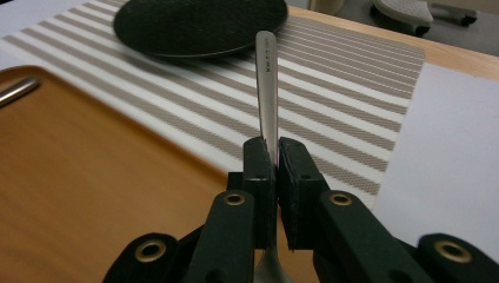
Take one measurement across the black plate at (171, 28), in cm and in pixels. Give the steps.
True span ≈ 18.3 cm
Edges: (114, 29), (278, 29)
Span in pixels = 278 − 114 = 164 px
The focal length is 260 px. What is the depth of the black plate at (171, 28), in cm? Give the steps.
Depth = focal length × true span ÷ span in pixels = 260 × 18.3 ÷ 164 = 29.0 cm
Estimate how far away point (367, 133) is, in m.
0.207
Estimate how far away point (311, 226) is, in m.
0.070
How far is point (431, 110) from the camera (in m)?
0.224
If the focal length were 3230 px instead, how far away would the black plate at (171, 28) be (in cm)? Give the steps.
Depth = focal length × true span ÷ span in pixels = 3230 × 18.3 ÷ 164 = 360.4 cm
